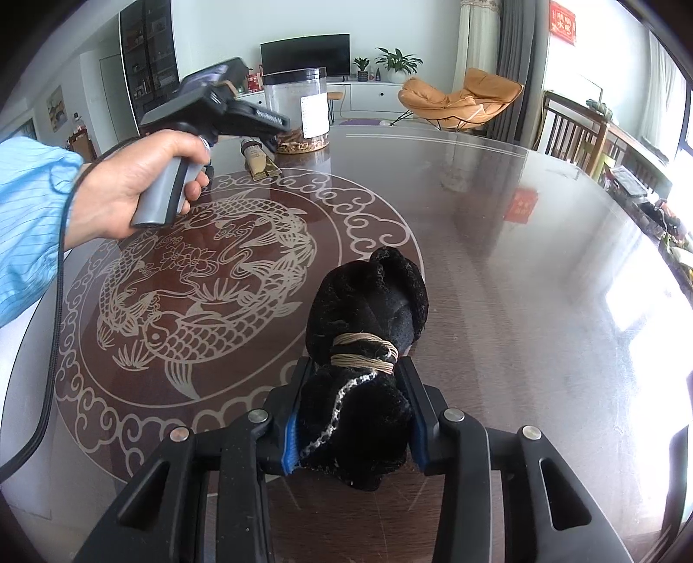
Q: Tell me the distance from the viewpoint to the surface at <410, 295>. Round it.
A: 12 cm.
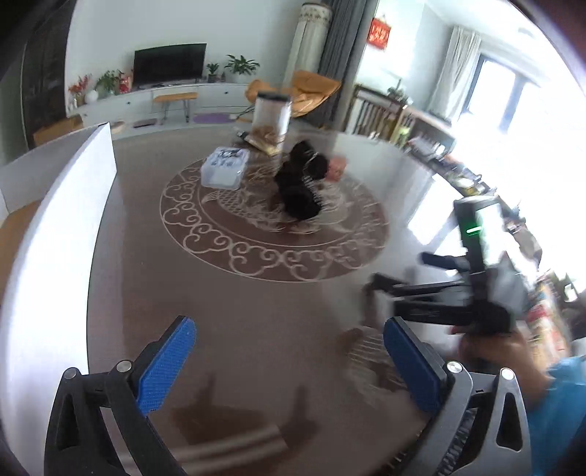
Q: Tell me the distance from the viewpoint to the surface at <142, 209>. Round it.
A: 26 cm.
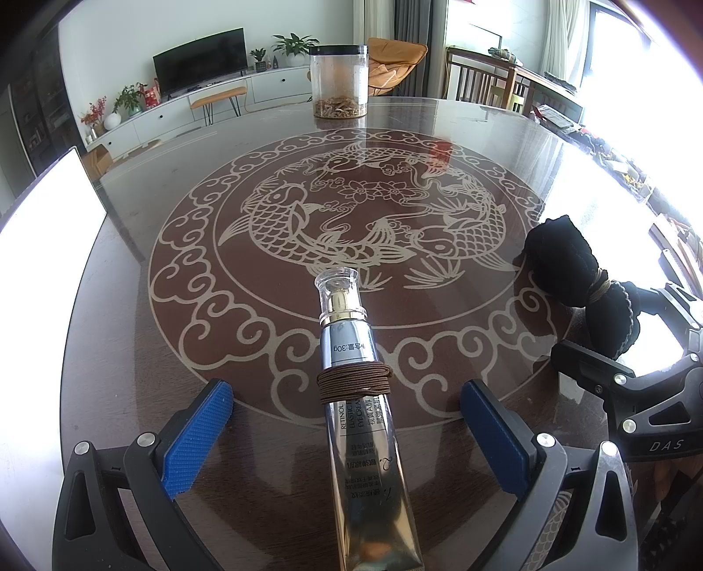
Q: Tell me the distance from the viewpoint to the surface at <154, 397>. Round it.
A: 11 cm.
